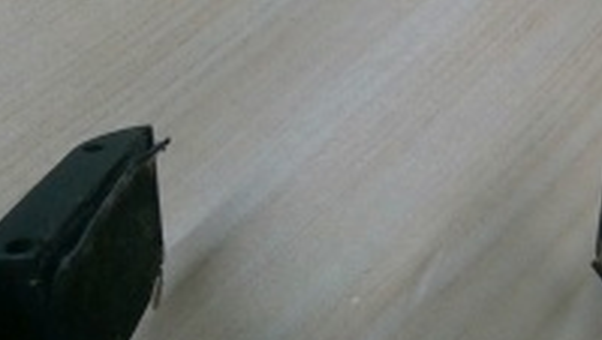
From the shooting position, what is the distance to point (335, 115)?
0.416ft

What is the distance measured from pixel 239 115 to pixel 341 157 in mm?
22

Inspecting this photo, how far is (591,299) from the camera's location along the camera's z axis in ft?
0.367

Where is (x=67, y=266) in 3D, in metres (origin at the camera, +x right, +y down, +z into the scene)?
(-0.024, 0.010, 0.069)

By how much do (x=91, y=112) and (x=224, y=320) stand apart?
49 millimetres

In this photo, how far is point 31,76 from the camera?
13.3 cm

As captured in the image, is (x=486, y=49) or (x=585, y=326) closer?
(x=585, y=326)

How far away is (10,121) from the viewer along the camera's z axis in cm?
13.0

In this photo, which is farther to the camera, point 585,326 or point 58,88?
point 58,88

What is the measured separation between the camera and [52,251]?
6.8 centimetres

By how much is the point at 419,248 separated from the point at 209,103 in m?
0.049

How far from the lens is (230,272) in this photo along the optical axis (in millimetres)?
117

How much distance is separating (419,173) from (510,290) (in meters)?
0.026

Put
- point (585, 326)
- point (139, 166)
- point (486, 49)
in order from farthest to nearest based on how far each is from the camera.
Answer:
point (486, 49) → point (585, 326) → point (139, 166)

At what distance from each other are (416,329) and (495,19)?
6.6 cm

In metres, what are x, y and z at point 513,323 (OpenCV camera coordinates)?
(0.036, 0.026, 0.111)

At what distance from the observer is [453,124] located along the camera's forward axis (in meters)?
0.125

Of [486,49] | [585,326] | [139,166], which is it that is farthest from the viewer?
[486,49]

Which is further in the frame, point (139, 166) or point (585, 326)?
point (585, 326)

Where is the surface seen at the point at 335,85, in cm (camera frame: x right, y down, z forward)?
(0.7, -1.7, 12.9)

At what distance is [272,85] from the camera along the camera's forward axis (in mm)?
130

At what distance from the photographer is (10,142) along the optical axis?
0.419ft
